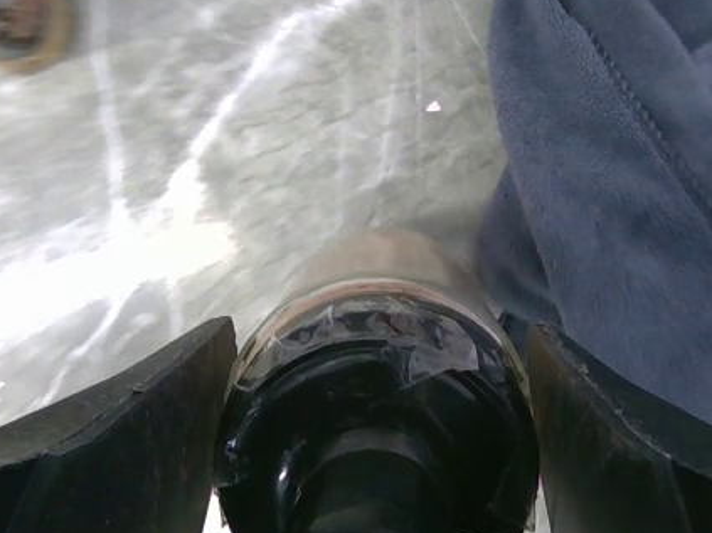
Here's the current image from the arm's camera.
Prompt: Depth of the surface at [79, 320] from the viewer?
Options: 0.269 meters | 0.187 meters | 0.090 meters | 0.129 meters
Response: 0.269 meters

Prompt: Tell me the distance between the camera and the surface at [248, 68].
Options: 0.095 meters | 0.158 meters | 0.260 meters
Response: 0.260 meters

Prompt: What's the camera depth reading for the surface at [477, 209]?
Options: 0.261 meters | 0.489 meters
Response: 0.261 meters

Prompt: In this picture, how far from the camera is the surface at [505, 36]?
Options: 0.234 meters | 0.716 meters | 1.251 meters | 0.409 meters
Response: 0.234 meters

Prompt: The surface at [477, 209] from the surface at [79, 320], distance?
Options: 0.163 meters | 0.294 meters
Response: 0.163 meters

